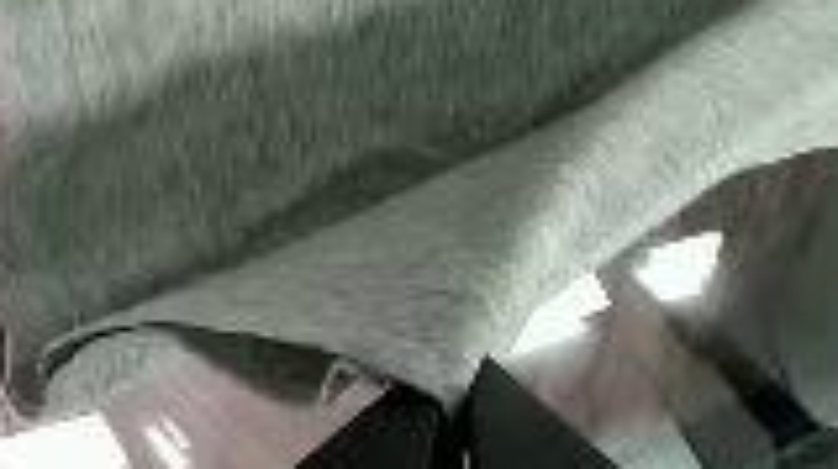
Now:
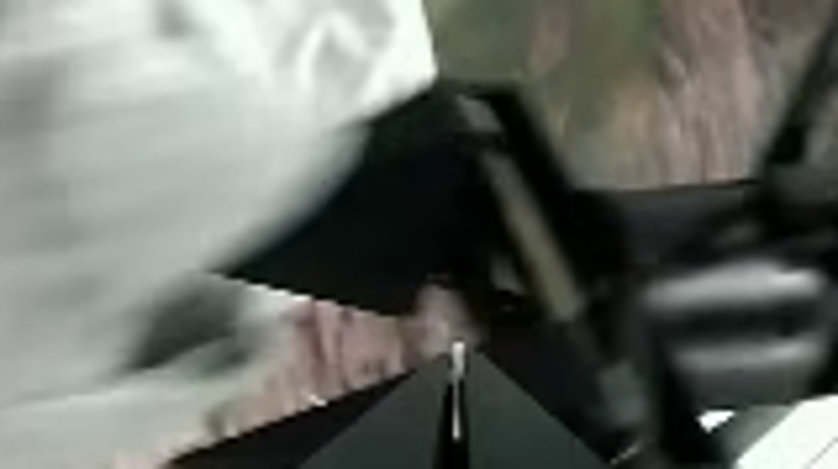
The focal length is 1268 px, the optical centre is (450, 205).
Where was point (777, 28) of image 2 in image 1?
out of view
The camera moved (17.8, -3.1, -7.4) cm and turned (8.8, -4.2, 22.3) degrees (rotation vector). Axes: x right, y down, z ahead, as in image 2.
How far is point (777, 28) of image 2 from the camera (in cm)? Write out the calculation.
In image 1: out of view, so can't triangulate
Depth by eye ≈ 69.1 cm
